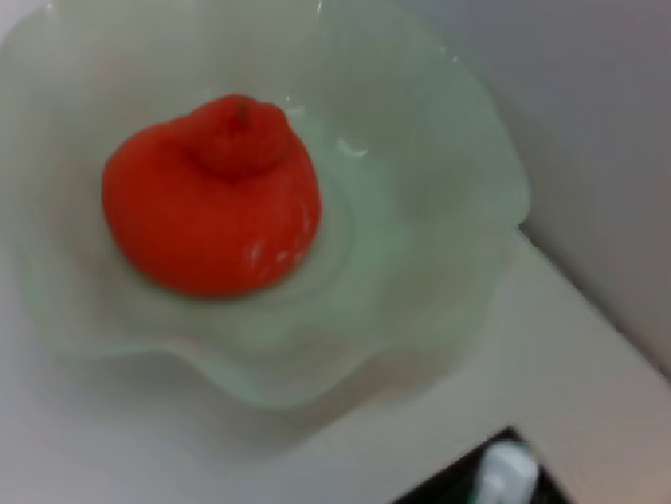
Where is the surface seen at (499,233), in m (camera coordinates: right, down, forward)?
(0.068, -0.008, 0.332)

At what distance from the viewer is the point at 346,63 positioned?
0.392 meters

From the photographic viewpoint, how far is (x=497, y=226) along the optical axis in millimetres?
334

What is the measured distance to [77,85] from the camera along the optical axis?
0.348 metres

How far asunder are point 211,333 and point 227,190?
0.061m

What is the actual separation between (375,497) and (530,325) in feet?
0.363

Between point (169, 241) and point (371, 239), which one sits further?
point (371, 239)

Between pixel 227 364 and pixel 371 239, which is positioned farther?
pixel 371 239

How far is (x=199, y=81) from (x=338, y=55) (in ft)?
0.220

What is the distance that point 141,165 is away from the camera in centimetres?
31.4

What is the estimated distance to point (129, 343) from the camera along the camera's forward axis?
281mm

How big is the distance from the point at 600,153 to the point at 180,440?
0.679 ft

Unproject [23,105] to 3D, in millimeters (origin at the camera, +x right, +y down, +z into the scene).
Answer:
(-121, -57, 325)

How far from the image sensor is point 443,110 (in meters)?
0.370

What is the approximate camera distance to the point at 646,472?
33.7 cm

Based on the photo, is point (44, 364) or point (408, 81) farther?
point (408, 81)

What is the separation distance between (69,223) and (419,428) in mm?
161

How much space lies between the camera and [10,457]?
296 millimetres

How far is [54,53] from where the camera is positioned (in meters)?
0.338

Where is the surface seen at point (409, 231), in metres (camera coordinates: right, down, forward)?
(0.034, -0.009, 0.369)
